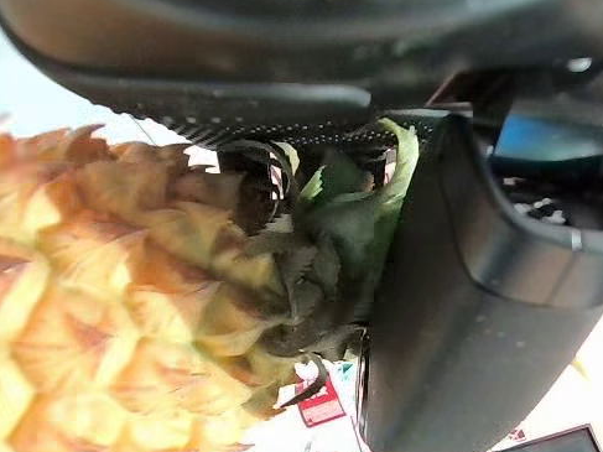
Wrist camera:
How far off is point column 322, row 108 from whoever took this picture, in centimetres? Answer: 6.3
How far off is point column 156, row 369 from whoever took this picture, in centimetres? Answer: 7.7
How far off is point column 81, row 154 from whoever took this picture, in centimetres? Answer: 8.8
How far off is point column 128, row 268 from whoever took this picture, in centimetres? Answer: 7.6
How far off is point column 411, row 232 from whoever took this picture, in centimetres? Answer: 6.5
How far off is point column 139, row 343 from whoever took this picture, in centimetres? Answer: 7.7
